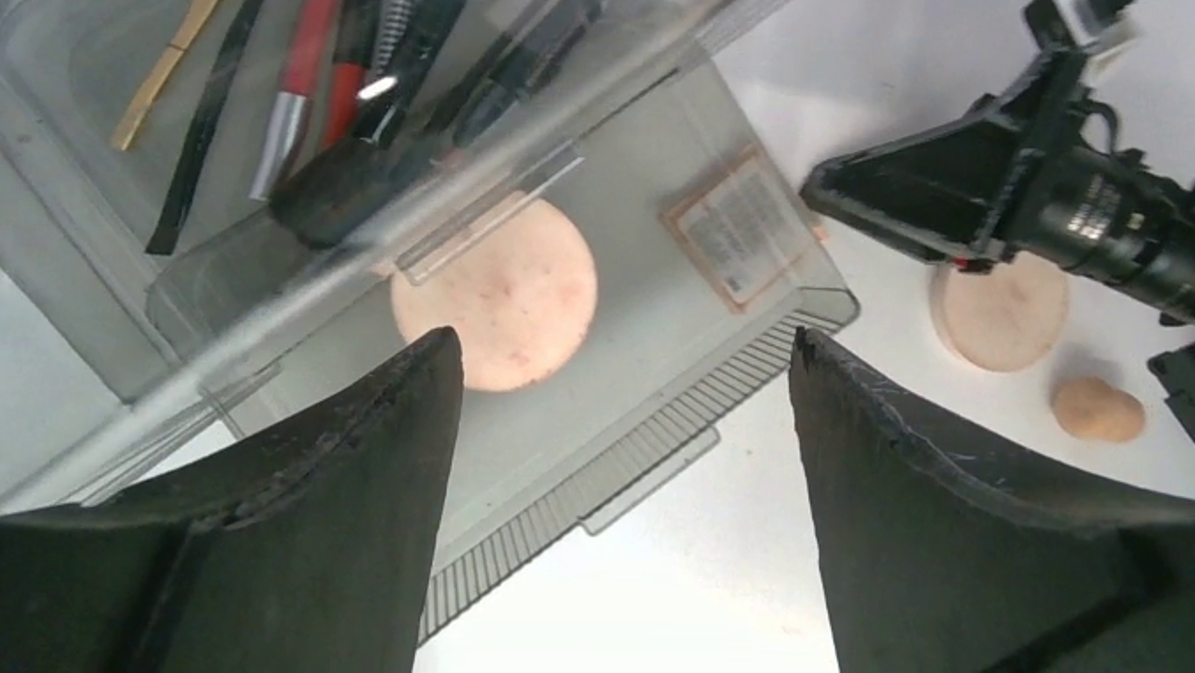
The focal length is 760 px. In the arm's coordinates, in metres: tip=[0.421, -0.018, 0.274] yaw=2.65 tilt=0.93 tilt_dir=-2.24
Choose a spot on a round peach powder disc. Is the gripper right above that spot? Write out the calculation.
Round peach powder disc: at (511, 294)
Going straight down, the gripper lands at: (531, 305)
Error right in the picture ~ -0.010 m
Error up in the picture ~ 0.005 m
Picture right, in the arm's axes = (cos(yaw), sin(yaw)) = (cos(2.65), sin(2.65)) = (-0.882, 0.472)
Picture up, in the arm's axes = (-sin(yaw), cos(yaw)) = (-0.472, -0.882)
Move = error right * picture right + error up * picture up = -0.010 * (-0.882, 0.472) + 0.005 * (-0.472, -0.882) = (0.006, -0.009) m
Goal = tip + move = (0.421, -0.018) + (0.006, -0.009) = (0.427, -0.027) m
Length of the move = sqrt(0.006**2 + (-0.009)**2) = 0.011 m
Lined up (within 0.02 m)? 0.011 < 0.02, so yes
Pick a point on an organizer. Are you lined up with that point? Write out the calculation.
Organizer: at (22, 421)
Going straight down, the gripper lands at: (531, 305)
Error right in the picture ~ -0.232 m
Error up in the picture ~ -0.054 m
Picture right, in the arm's axes = (cos(yaw), sin(yaw)) = (cos(2.65), sin(2.65)) = (-0.882, 0.472)
Picture up, in the arm's axes = (-sin(yaw), cos(yaw)) = (-0.472, -0.882)
Move = error right * picture right + error up * picture up = -0.232 * (-0.882, 0.472) + (-0.054) * (-0.472, -0.882) = (0.230, -0.062) m
Goal = tip + move = (0.421, -0.018) + (0.230, -0.062) = (0.651, -0.080) m
Length of the move = sqrt(0.230**2 + (-0.062)**2) = 0.238 m
Lined up (within 0.02 m)? 0.238 >= 0.02, so no
